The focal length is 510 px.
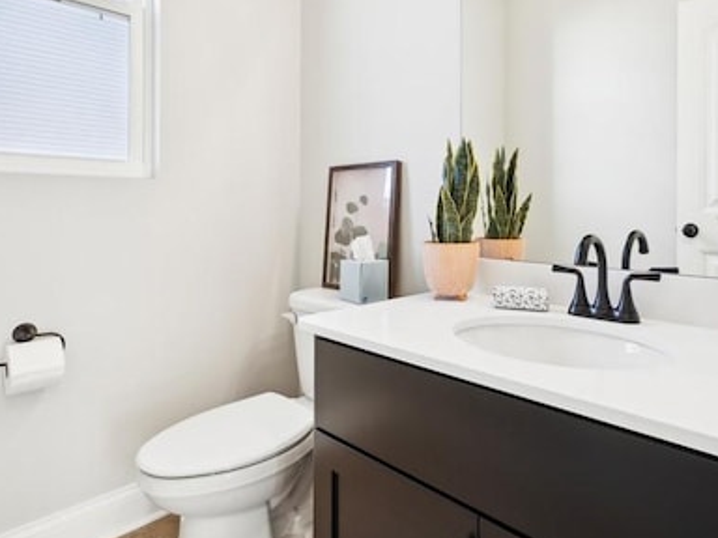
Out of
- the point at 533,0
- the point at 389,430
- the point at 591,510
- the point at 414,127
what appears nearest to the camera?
the point at 591,510

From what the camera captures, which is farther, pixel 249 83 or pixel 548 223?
pixel 249 83

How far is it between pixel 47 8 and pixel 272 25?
2.45 ft

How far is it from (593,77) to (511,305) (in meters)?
0.60

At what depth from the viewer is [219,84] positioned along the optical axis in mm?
1896

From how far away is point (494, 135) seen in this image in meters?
1.39

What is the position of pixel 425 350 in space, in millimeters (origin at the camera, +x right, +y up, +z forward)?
(122, -142, 906)

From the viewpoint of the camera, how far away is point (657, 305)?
1.09 meters

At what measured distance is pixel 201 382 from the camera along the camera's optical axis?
1.95 metres

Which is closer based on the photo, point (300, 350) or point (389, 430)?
point (389, 430)

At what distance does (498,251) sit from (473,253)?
0.11 m

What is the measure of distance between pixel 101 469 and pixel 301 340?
2.47 ft

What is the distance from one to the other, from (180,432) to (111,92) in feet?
3.66

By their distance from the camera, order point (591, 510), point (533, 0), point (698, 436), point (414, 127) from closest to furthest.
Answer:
point (698, 436), point (591, 510), point (533, 0), point (414, 127)

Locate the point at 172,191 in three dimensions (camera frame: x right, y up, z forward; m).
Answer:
(-0.64, 0.28, 1.83)

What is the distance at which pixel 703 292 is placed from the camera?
1.02 metres

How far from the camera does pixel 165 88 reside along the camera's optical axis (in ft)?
5.83

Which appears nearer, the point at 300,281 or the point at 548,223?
the point at 548,223

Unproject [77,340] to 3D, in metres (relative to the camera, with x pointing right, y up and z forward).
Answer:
(-0.87, -0.22, 1.71)

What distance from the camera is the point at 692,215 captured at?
3.35 ft

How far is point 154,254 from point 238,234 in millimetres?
307

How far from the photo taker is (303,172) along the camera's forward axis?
212cm

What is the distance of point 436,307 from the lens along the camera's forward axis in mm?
1303
